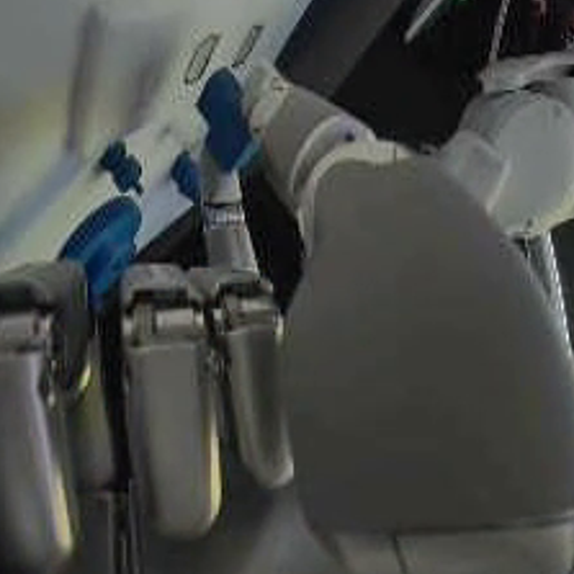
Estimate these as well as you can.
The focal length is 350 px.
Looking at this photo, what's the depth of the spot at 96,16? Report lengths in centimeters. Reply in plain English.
Maybe 7.7 cm.

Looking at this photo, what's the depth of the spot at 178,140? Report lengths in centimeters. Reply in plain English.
Maybe 20.1 cm.

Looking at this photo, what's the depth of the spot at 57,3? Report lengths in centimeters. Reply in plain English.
Maybe 6.4 cm.

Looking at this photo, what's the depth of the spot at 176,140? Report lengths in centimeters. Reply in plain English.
Maybe 19.7 cm.

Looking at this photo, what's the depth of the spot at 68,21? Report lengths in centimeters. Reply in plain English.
Maybe 7.1 cm.

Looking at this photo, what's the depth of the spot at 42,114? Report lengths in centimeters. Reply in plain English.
Maybe 8.8 cm.

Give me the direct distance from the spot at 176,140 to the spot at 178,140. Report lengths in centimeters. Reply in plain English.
~0.3 cm

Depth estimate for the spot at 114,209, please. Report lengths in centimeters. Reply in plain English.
Estimated at 17.5 cm.

